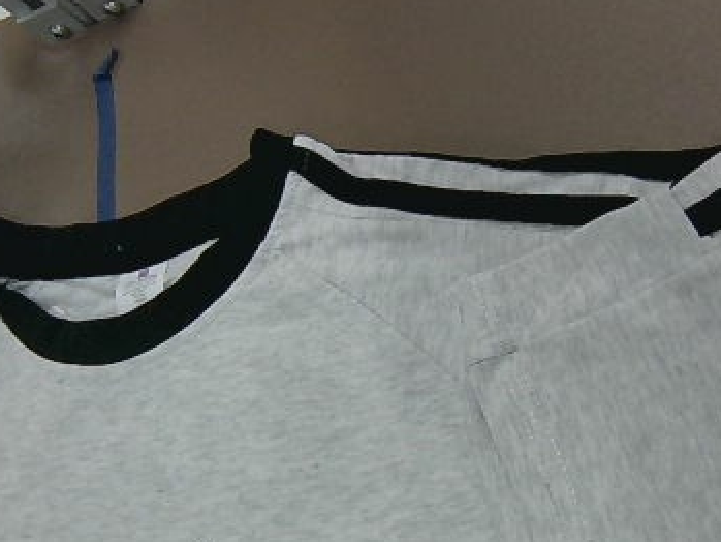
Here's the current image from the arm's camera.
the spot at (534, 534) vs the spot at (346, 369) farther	the spot at (346, 369)
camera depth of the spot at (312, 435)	36.9 centimeters
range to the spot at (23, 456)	43.2 centimeters
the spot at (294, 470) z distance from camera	36.8 centimeters
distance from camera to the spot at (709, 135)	34.1 centimeters
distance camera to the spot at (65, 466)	42.0 centimeters
